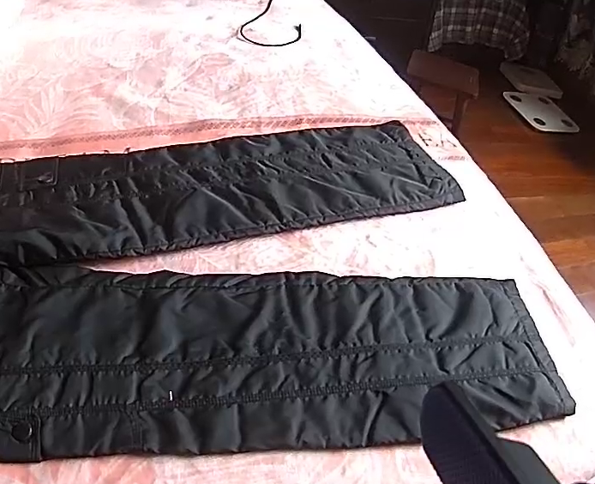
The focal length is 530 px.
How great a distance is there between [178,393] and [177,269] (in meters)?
0.16

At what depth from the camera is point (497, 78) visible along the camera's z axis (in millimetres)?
2251

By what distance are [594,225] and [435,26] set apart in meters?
1.02

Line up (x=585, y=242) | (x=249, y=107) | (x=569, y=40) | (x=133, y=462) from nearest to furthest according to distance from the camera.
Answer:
(x=133, y=462) < (x=249, y=107) < (x=585, y=242) < (x=569, y=40)

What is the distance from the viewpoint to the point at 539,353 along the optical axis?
0.56 m

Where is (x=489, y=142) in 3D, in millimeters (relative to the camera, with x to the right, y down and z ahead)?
(712, -357, 1815)

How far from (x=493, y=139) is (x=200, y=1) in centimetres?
116.9

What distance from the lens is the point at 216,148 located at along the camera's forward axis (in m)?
0.73

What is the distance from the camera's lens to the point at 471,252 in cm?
67.0

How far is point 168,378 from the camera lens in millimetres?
470

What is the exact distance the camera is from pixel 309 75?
957mm

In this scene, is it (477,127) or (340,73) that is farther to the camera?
(477,127)

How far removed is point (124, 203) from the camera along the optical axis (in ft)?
2.01

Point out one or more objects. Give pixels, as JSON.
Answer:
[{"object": "black cable", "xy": [264, 11]}]

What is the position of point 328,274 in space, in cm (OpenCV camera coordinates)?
(3.6, 3.6, 59.9)

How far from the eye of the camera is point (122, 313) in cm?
51.3

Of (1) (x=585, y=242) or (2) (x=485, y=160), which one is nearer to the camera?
(1) (x=585, y=242)

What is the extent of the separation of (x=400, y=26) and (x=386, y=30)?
0.07m
